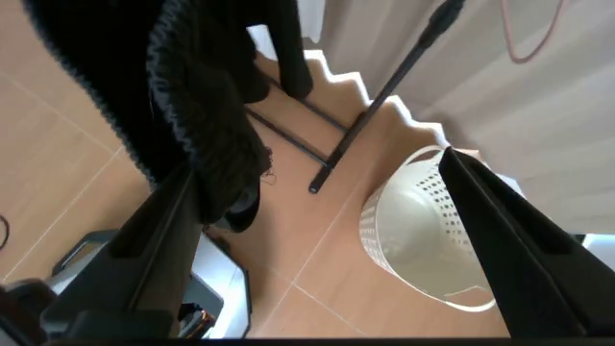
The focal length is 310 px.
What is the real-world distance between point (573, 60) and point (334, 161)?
74.6cm

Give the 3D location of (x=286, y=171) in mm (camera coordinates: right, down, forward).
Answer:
(-81, -7, 1231)

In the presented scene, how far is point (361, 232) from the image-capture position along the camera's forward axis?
1.15m

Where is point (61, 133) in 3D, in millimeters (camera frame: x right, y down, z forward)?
(-925, -151, 1163)

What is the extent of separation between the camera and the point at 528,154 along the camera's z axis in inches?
41.70

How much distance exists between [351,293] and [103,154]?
3.499 feet

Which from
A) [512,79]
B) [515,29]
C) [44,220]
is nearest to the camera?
[515,29]

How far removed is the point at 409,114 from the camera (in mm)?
1294

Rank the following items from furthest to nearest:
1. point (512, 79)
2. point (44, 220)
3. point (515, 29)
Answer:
1. point (44, 220)
2. point (512, 79)
3. point (515, 29)

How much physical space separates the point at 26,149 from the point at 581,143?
1827 mm

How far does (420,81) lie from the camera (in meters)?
1.12

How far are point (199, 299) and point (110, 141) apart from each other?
0.71m

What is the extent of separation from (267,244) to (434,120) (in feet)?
2.64

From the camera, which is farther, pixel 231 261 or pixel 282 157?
pixel 282 157

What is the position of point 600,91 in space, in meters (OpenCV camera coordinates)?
(0.678, -0.189, 0.724)

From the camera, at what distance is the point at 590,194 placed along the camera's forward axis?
1.03 meters

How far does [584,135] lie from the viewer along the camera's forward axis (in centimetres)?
85.0

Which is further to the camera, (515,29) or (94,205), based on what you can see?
(94,205)

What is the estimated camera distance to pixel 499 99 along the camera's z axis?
3.092ft

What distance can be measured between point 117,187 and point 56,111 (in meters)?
0.39

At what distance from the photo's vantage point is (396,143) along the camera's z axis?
1.31 meters

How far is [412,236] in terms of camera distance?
121.6 cm

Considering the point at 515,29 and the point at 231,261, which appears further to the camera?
the point at 231,261
